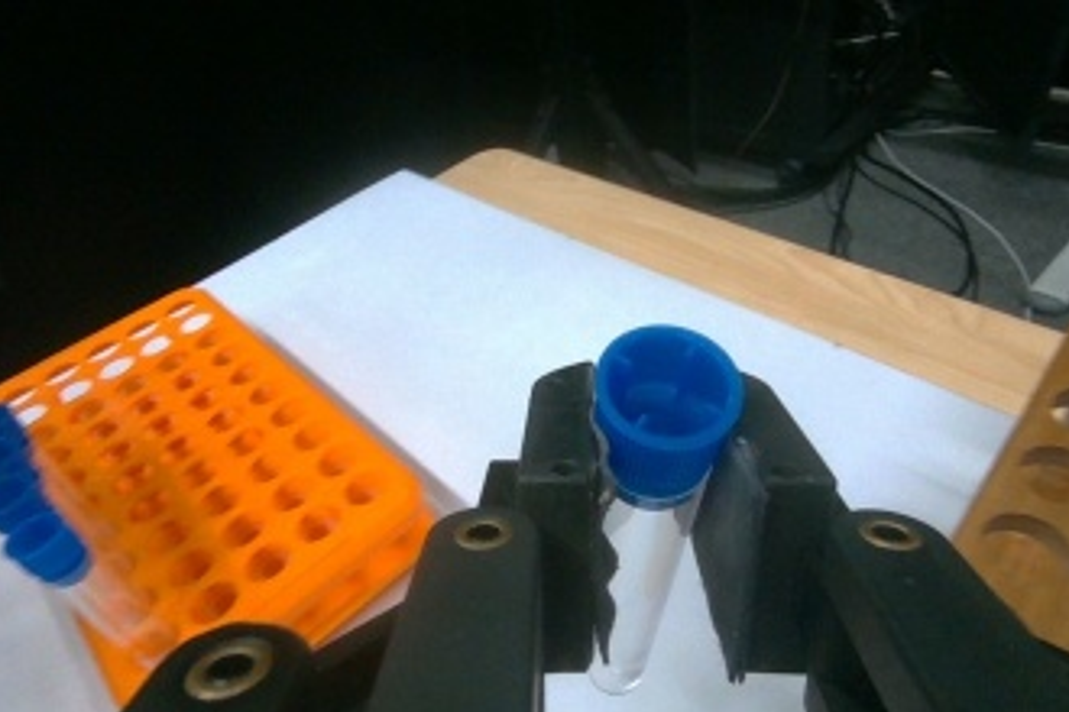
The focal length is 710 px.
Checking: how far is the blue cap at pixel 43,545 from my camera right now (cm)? ~20.1 cm
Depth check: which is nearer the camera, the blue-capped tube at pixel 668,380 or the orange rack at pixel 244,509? the blue-capped tube
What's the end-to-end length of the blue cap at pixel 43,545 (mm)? ~22 mm
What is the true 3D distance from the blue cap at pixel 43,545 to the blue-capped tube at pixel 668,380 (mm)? ~210 mm
